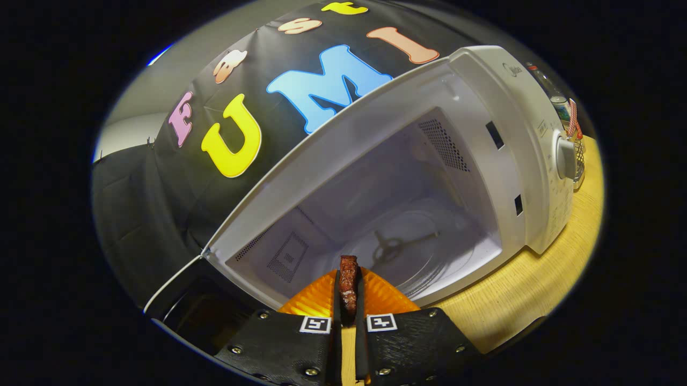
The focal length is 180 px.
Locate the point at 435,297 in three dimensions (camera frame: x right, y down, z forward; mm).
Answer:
(94, 121, 146)

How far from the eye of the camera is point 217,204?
57.2cm

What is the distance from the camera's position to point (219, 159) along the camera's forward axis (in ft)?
1.753

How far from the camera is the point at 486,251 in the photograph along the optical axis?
132mm

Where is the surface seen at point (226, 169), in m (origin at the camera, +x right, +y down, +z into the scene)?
(-0.464, -0.135, 0.543)

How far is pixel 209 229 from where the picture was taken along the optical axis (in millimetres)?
594

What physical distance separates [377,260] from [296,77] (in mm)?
646

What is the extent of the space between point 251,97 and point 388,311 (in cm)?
73.6

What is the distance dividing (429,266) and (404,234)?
0.086 meters

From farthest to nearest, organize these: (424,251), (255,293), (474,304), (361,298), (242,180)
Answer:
(242,180) → (424,251) → (255,293) → (474,304) → (361,298)

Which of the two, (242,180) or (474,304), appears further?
(242,180)

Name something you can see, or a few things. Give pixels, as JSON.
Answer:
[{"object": "light wooden table", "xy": [515, 300]}, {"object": "bottle", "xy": [553, 91]}, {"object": "white microwave", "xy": [529, 139]}, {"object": "wire basket", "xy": [578, 160]}, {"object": "glass turntable", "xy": [414, 246]}]

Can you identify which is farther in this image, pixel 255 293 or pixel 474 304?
pixel 255 293

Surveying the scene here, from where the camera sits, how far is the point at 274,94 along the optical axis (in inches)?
17.95

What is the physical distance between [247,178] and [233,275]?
0.495 m

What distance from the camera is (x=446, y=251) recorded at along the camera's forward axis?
6.90 inches

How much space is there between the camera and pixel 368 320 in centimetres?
6.1

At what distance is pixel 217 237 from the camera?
137 mm
